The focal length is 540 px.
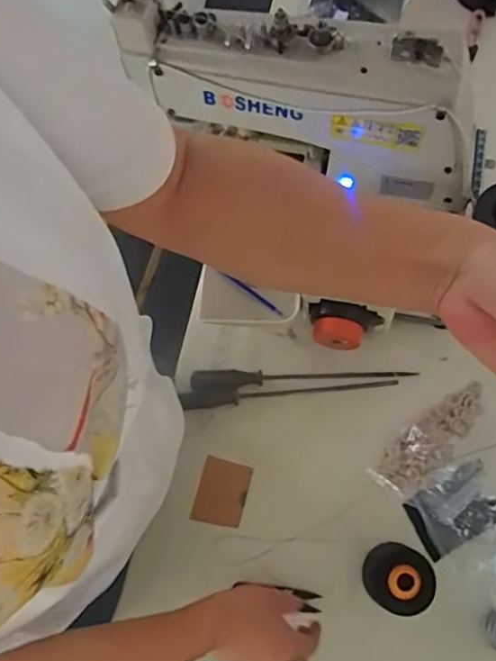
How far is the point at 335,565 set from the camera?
585 mm

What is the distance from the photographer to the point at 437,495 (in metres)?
0.577

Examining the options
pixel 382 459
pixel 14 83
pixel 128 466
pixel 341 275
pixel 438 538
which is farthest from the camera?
pixel 382 459

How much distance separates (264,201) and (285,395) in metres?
0.372

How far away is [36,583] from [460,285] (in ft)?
0.795

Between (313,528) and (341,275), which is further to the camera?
(313,528)

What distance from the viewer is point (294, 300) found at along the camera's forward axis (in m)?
0.609

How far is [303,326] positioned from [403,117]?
0.955ft

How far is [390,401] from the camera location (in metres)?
0.639

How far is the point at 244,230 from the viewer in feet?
1.096

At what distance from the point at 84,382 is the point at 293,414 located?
42.7cm

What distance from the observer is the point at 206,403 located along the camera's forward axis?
0.664 meters

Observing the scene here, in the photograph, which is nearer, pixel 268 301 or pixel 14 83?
pixel 14 83

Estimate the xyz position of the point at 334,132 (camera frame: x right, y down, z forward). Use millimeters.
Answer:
(89, -189, 526)

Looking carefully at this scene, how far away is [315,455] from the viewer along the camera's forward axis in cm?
62.8

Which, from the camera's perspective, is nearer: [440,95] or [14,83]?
[14,83]

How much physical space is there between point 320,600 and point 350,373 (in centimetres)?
26.4

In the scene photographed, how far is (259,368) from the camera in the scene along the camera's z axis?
26.68 inches

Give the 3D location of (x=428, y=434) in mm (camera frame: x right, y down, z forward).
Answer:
(218, 127, 610)

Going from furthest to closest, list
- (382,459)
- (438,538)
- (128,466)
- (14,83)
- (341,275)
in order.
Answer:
(382,459) → (438,538) → (128,466) → (341,275) → (14,83)

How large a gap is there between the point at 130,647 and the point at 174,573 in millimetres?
200

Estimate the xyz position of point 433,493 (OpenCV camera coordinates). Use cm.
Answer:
(21.5, 18.9, 58.0)

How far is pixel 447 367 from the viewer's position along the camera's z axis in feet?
2.122
